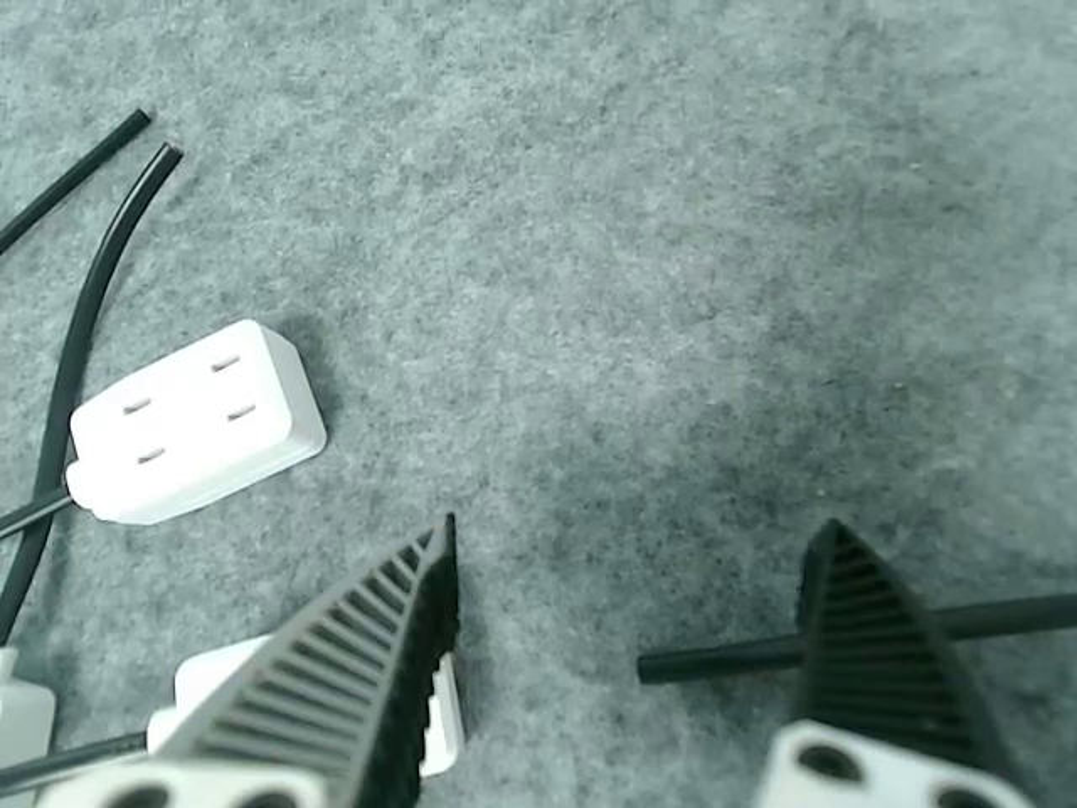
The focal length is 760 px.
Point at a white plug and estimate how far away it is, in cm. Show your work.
Location: (219, 416)
Endpoints: (68, 485), (304, 375)
Apparent size = √((304 − 68)² + (485 − 375)²) = 260 px
Physical size ≈ 5.7 cm
Depth = focal length × physical size / apparent size = 760 × 5.7 / 260 = 16.7 cm
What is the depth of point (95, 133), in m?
0.214
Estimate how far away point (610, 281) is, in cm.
16.9
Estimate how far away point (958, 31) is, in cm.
16.6
